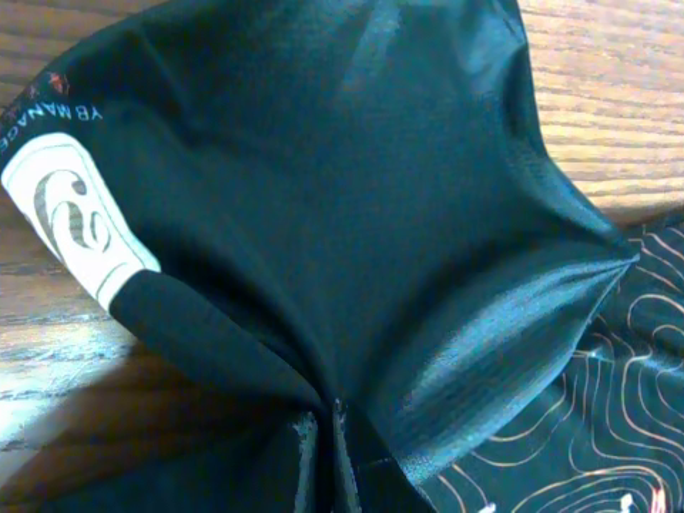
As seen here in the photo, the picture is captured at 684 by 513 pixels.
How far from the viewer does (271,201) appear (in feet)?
0.44

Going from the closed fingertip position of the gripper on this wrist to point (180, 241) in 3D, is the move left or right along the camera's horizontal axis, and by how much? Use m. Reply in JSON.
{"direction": "left", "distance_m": 0.037}

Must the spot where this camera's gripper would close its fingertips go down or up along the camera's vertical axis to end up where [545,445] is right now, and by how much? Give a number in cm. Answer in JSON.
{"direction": "down", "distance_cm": 4.2}

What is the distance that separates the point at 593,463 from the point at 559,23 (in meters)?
0.18

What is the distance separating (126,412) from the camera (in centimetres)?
12.5

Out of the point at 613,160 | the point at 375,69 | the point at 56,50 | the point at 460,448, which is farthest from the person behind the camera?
the point at 613,160

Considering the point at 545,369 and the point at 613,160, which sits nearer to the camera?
the point at 545,369

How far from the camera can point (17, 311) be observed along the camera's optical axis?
11.0 cm

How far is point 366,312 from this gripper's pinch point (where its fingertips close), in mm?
57

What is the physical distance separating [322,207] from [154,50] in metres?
0.06

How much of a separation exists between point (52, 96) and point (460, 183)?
124 millimetres

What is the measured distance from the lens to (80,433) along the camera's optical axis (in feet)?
0.40

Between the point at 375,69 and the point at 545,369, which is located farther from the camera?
the point at 545,369

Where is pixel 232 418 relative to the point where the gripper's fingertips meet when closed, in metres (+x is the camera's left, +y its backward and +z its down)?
(0.028, -0.042, 0.015)

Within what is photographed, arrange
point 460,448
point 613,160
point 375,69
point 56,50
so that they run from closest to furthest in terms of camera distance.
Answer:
point 56,50 < point 375,69 < point 460,448 < point 613,160

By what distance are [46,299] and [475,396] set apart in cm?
13.7

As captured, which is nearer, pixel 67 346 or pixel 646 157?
pixel 67 346

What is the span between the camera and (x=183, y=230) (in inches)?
4.61

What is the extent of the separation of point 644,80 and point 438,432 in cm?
17.6

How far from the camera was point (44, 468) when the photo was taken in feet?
0.39

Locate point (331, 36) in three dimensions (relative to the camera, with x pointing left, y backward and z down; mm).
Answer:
(3, -133, -63)

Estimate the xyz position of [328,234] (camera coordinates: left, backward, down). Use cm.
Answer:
(0.4, -14.3, -0.7)

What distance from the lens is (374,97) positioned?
0.14 metres

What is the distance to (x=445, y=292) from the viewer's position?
0.16 m

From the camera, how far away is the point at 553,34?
0.18m

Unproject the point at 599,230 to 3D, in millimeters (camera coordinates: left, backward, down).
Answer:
(-105, -193, -11)

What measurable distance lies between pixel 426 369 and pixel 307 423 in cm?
8.2
